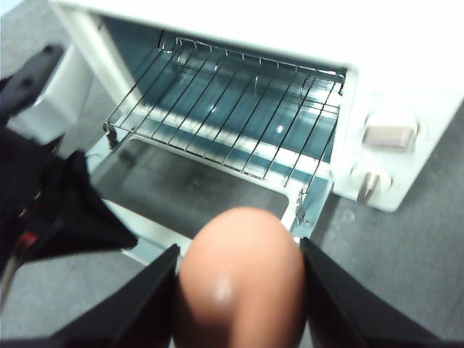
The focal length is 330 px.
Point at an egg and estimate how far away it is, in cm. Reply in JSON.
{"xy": [239, 297], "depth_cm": 9.1}
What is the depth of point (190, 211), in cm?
39.9
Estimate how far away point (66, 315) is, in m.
0.352
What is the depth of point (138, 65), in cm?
40.1
